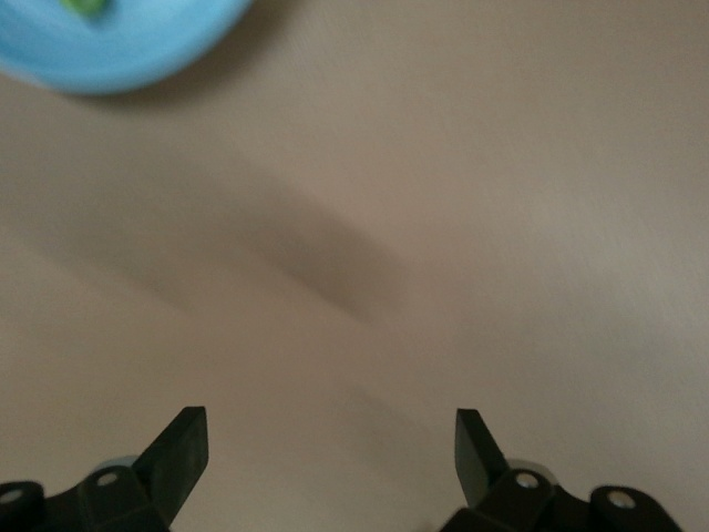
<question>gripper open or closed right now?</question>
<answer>Open, jaws apart</answer>
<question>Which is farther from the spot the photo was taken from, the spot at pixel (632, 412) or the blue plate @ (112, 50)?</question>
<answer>The spot at pixel (632, 412) is more distant.</answer>
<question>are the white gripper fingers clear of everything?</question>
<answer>The fingers are black, not white, and there's nothing between them.</answer>
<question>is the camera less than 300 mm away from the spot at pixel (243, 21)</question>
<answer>yes</answer>
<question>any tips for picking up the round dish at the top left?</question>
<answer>Grip it by the rim and keep it level so whatever is on it doesn't slide off.</answer>
